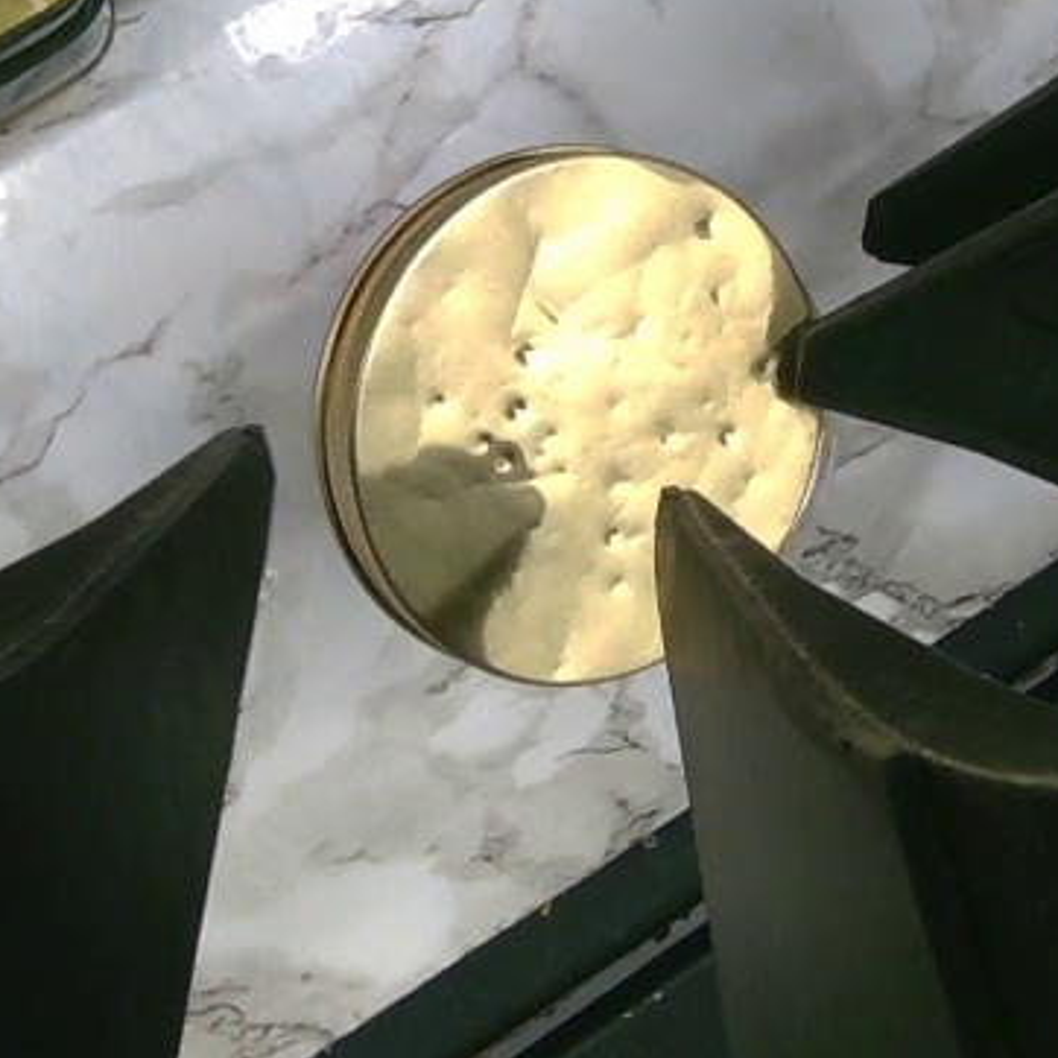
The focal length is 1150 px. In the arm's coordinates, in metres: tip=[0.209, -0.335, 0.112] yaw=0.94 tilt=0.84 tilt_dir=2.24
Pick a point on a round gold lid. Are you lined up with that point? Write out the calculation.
Round gold lid: at (550, 349)
Spot straight below the gripper: (424, 503)
Gap right in the image ≈ 0.020 m
Gap up in the image ≈ 0.021 m
Image right, in the arm's axes = (cos(yaw), sin(yaw)) = (cos(0.94), sin(0.94)) = (0.590, 0.808)
Image up, in the arm's axes = (-sin(yaw), cos(yaw)) = (-0.808, 0.590)
Move = gap right · image right + gap up · image up = 0.020 · (0.590, 0.808) + 0.021 · (-0.808, 0.590) = (-0.005, 0.029) m
Target = tip + move = (0.209, -0.335) + (-0.005, 0.029) = (0.204, -0.306) m
Length of the move = √((-0.005)² + 0.029²) = 0.029 m
Lined up (within 0.02 m)? 0.029 ≥ 0.02, so no
